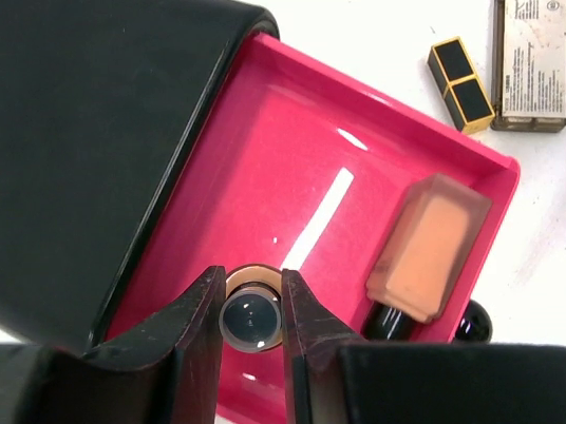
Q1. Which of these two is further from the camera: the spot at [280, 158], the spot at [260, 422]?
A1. spot at [280, 158]

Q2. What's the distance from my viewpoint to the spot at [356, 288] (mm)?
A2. 222

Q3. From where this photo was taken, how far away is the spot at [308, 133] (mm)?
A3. 231

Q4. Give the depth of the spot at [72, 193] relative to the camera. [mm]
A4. 177

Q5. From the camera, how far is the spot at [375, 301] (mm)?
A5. 206

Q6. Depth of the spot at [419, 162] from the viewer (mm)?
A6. 230

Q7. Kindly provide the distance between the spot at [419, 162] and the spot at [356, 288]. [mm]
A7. 77

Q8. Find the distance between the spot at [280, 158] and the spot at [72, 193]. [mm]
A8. 106

